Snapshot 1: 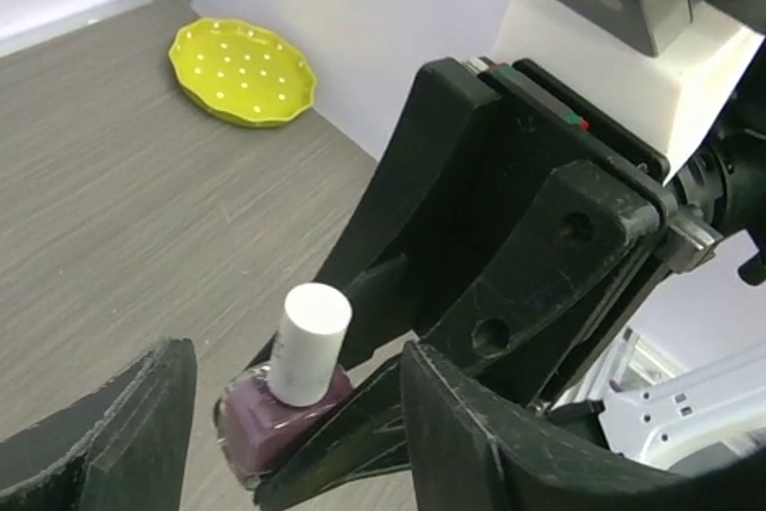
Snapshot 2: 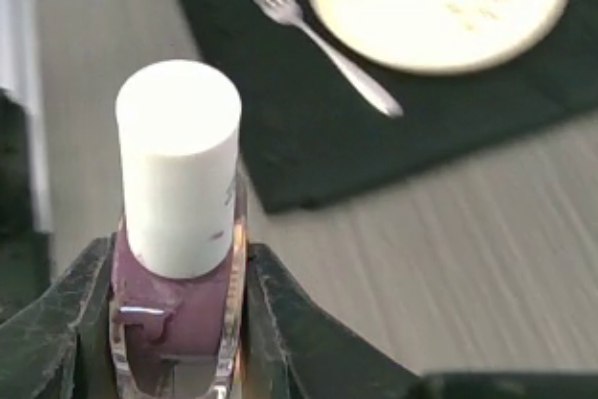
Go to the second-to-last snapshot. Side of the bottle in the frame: left.
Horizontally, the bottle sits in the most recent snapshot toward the left.
